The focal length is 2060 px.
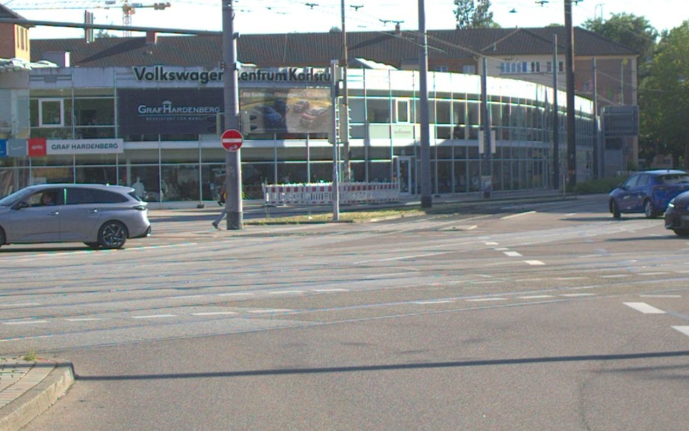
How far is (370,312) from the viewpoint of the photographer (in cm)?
2243

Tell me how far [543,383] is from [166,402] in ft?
10.4

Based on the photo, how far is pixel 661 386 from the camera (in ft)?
51.8

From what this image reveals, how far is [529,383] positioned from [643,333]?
4.57 meters

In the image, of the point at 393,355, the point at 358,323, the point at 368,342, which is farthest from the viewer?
the point at 358,323

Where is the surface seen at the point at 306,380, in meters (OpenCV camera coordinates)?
(-0.30, 1.27, 16.08)

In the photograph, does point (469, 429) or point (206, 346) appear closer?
point (469, 429)

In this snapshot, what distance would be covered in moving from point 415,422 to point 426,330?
6860 mm

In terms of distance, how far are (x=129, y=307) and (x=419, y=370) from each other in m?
8.07

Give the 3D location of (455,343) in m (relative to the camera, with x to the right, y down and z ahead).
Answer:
(1.02, 1.17, 18.95)

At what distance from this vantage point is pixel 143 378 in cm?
1594

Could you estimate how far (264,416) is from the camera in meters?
13.7

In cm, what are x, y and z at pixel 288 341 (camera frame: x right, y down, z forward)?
(-52, 116, 1920)

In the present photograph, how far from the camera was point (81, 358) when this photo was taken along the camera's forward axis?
17474mm

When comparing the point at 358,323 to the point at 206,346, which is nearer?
the point at 206,346

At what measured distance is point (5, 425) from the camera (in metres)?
12.0

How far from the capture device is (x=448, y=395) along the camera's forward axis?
49.3 ft

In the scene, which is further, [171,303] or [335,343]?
[171,303]

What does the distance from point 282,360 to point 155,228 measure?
91.6 ft

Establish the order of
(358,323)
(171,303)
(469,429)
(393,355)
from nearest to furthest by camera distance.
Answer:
(469,429), (393,355), (358,323), (171,303)

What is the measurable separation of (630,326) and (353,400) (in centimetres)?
667

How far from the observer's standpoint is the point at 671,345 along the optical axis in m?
19.0

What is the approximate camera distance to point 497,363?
17.5m
